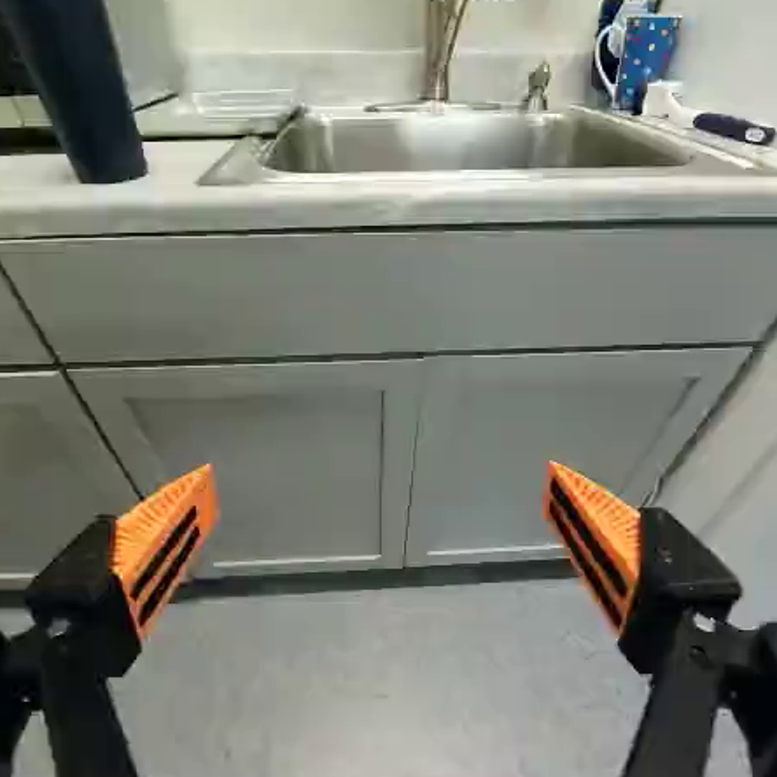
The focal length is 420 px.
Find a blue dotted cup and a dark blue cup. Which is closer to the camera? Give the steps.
Blue dotted cup: at (650, 60), depth: about 70.8 cm
Dark blue cup: at (72, 77), depth: about 36.7 cm
Depths: 36.7 < 70.8
Closer to the camera: dark blue cup
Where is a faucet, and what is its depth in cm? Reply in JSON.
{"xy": [443, 35], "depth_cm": 69.9}
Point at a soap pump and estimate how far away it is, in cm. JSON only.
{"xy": [536, 84], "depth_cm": 77.0}
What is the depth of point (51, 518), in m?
0.69
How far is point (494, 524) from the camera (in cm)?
77.9
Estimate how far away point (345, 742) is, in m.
0.78
